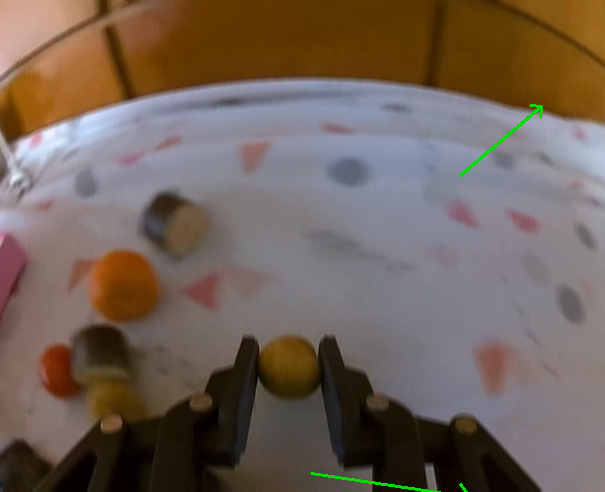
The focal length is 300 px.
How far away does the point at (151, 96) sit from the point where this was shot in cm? The distance between the lens and the point at (151, 96) is 30.1 cm.
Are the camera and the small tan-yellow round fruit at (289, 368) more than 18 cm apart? No
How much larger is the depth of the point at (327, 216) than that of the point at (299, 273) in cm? Subtracting the depth of the point at (299, 273) from that of the point at (327, 216) gives 2.7 cm.
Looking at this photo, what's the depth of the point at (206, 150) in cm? Along the camera's viewing axis, the point at (206, 150) is 21.2 cm out.
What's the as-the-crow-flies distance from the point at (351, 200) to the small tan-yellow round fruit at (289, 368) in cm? A string stretched from the point at (351, 200) to the small tan-yellow round fruit at (289, 368) would measure 13.1 cm.
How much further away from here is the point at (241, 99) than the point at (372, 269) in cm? The distance from the camera to the point at (241, 99) exceeds that to the point at (372, 269) by 14.4 cm.
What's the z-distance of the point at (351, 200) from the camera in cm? The distance between the camera and the point at (351, 200) comes out to 20.2 cm.
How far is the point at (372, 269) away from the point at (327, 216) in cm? Measured in 3D, the distance from the point at (372, 269) to the point at (327, 216) is 4.8 cm.
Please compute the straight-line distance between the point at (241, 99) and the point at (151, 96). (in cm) In the real scene, the point at (241, 99) and the point at (151, 96) are separated by 11.6 cm, point to point.
